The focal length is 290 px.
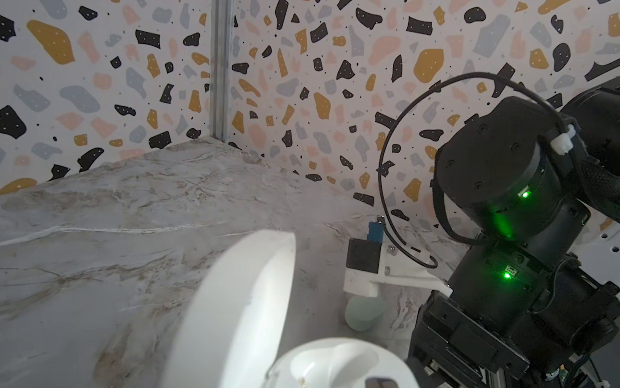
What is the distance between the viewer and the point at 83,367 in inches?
11.13

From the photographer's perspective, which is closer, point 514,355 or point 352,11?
point 514,355

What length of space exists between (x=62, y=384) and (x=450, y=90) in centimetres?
70.9

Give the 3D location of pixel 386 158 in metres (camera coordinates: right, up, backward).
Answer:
(0.189, 0.077, -0.693)

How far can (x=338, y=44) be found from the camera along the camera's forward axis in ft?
2.177

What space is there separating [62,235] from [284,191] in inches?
13.94

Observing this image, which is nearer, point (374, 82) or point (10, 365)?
point (10, 365)

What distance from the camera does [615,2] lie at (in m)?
0.451

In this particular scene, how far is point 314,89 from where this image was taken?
28.27 inches

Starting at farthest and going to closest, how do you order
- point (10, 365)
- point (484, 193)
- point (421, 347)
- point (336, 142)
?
point (336, 142) → point (10, 365) → point (421, 347) → point (484, 193)

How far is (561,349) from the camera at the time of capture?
1.042 feet

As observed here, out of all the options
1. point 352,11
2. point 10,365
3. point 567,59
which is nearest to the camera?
point 10,365

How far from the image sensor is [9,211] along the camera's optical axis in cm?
43.9

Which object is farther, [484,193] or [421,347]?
[421,347]

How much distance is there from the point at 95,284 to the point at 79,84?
34.6 centimetres

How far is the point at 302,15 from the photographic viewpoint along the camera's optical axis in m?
0.677

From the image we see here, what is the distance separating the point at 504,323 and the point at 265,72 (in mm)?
721

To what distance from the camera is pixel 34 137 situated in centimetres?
50.6

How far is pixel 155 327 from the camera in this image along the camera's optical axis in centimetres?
32.7

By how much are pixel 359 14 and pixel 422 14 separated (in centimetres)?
13.1

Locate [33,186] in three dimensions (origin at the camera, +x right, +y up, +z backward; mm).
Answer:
(-447, 10, -524)

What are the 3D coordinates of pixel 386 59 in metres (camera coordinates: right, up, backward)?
(0.169, 0.270, -0.631)

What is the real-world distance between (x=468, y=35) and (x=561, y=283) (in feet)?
1.517
